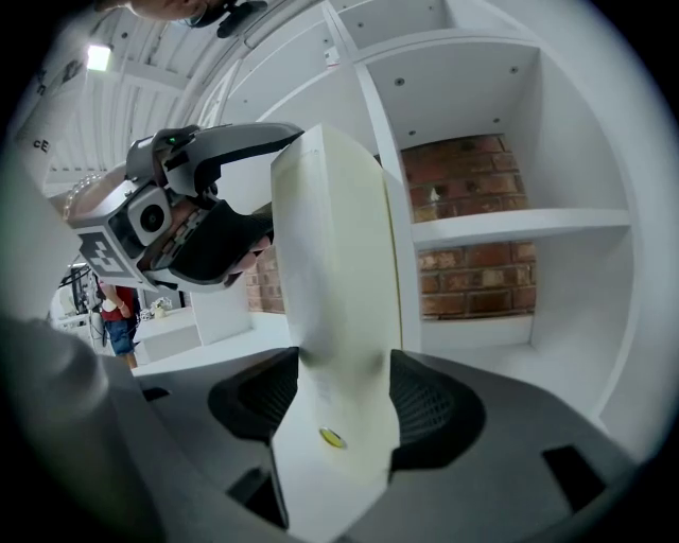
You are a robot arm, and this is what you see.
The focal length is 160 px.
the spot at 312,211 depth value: 8.0 cm
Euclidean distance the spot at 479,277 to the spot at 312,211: 42.4 cm
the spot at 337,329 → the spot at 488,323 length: 35.8 cm
